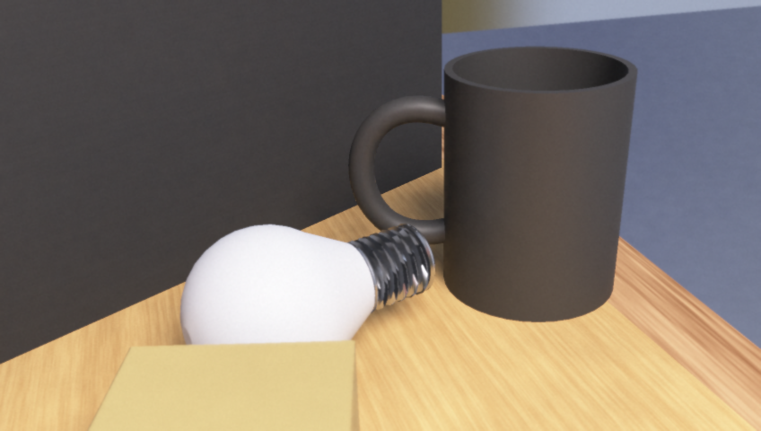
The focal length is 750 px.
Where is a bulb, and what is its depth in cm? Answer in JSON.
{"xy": [299, 284], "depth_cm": 21.7}
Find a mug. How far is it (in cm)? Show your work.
Position in the image: (520, 177)
Opposite edges: (348, 162), (623, 193)
Apparent span = √((623 − 348)² + (193 − 162)²) = 277 px
Physical span ≈ 10.1 cm
Depth = focal length × physical span ÷ apparent span = 750 × 10.1 ÷ 277 = 27.3 cm
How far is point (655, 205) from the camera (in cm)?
244.2
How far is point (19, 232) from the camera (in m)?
0.256
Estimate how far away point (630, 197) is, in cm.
250.0
